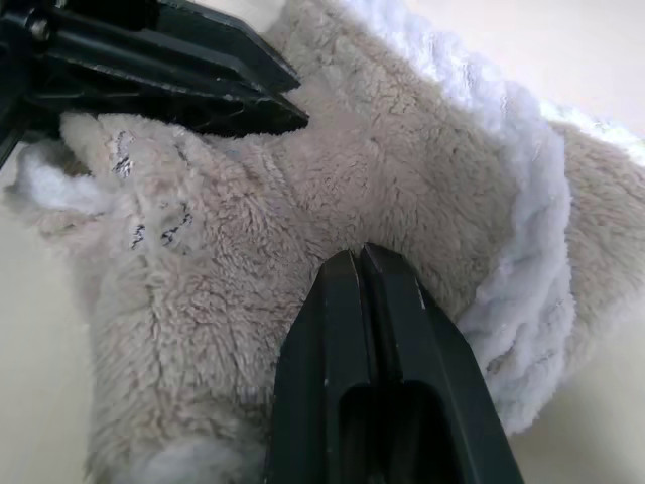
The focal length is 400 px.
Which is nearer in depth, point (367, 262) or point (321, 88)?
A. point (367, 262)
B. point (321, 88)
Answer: A
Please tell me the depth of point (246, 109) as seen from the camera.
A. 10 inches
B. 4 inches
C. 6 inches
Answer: B
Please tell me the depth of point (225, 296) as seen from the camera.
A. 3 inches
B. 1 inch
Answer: A
